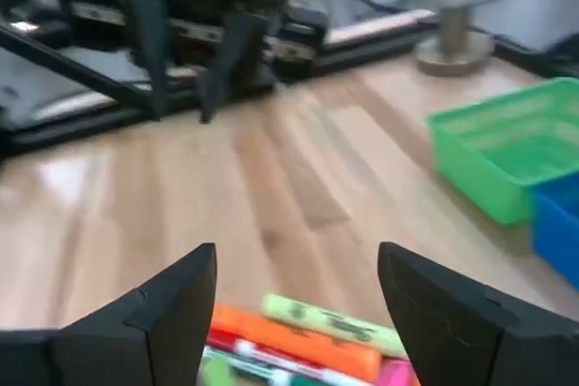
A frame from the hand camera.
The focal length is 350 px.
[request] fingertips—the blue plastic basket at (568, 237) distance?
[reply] Close to 21.6 centimetres.
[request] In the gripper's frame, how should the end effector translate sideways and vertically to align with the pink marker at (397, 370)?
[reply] To center the pink marker at (397, 370) on the tool axis, the gripper moves 7.0 centimetres to the right and 11.8 centimetres down.
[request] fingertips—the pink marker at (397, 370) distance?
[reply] Close to 15.1 centimetres.
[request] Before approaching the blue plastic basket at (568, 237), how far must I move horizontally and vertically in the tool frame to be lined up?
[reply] Shift 18.4 centimetres to the right and 4.7 centimetres down.
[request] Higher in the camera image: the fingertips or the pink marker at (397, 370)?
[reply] The fingertips are higher in the camera image.
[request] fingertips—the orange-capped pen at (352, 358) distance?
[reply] Close to 14.1 centimetres.
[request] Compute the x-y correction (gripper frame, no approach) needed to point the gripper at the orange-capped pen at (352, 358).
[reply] The sideways and vertical offset from the gripper's axis to the orange-capped pen at (352, 358) is 4.4 centimetres to the right and 11.4 centimetres down.
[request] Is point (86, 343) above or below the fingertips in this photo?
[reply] Point (86, 343) appears below the fingertips in the photo.
